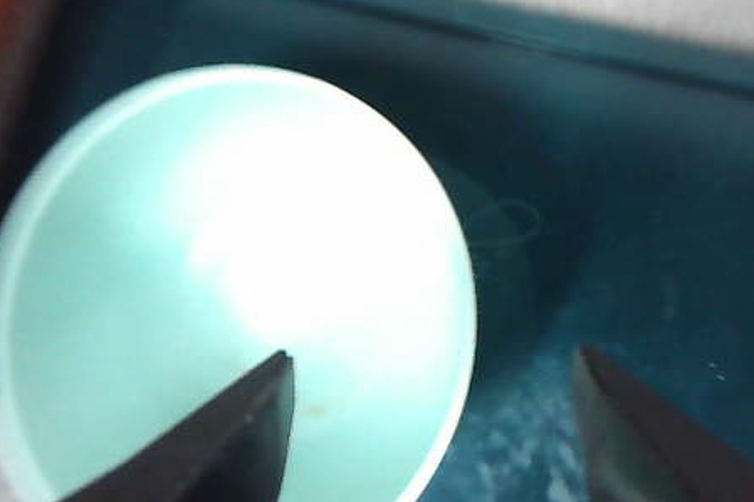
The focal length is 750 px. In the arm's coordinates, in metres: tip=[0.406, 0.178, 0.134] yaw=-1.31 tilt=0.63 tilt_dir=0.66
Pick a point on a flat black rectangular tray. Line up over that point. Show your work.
Flat black rectangular tray: pixel (687, 229)
Going straight down, the gripper lands at: (525, 365)
Gap right in the image ≈ 0.045 m
Gap up in the image ≈ 0.039 m
Image right, in the arm's axes = (cos(yaw), sin(yaw)) = (cos(-1.31), sin(-1.31)) = (0.258, -0.966)
Image up, in the arm's axes = (-sin(yaw), cos(yaw)) = (0.966, 0.258)
Move = gap right × image right + gap up × image up = 0.045 × (0.258, -0.966) + 0.039 × (0.966, 0.258) = (0.049, -0.033) m
Goal = tip + move = (0.406, 0.178) + (0.049, -0.033) = (0.455, 0.145) m
Length of the move = √(0.049² + (-0.033)²) = 0.059 m
Lined up to begin with (within 0.02 m)? 0.059 ≥ 0.02, so no
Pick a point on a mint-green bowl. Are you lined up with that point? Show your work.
Mint-green bowl: pixel (219, 314)
Going straight down, the gripper lands at: (525, 365)
Gap right in the image ≈ -0.091 m
Gap up in the image ≈ 0.014 m
Image right, in the arm's axes = (cos(yaw), sin(yaw)) = (cos(-1.31), sin(-1.31)) = (0.258, -0.966)
Image up, in the arm's axes = (-sin(yaw), cos(yaw)) = (0.966, 0.258)
Move = gap right × image right + gap up × image up = -0.091 × (0.258, -0.966) + 0.014 × (0.966, 0.258) = (-0.010, 0.092) m
Goal = tip + move = (0.406, 0.178) + (-0.010, 0.092) = (0.396, 0.270) m
Length of the move = √((-0.010)² + 0.092²) = 0.093 m
Lined up (within 0.02 m)? 0.093 ≥ 0.02, so no
